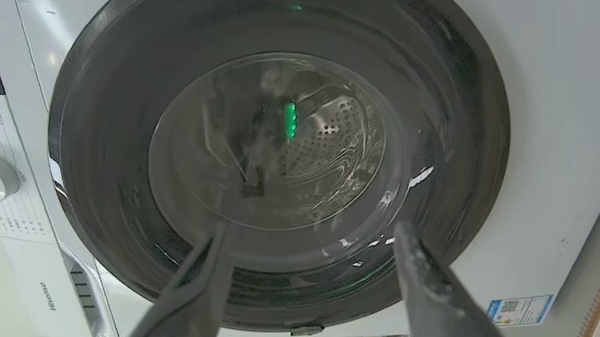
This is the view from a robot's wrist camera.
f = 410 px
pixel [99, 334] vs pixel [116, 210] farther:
pixel [99, 334]
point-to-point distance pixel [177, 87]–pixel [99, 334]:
16.4 in
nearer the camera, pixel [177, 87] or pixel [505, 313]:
pixel [177, 87]
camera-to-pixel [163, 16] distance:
13.7 in
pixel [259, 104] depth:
18.3 in
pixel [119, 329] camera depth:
22.8 in
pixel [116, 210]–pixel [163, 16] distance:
8.9 in
